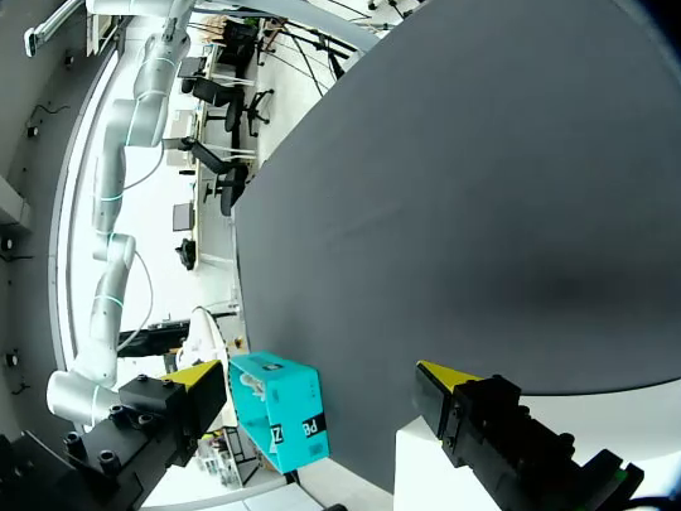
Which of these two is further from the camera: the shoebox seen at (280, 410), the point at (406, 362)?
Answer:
the shoebox seen at (280, 410)
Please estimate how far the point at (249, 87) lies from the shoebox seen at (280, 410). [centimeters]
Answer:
450.5cm
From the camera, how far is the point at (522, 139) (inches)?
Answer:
10.3in
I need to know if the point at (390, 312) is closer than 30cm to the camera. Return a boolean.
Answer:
false
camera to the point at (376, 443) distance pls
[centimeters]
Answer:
47.5cm
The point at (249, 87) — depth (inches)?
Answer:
139.0in
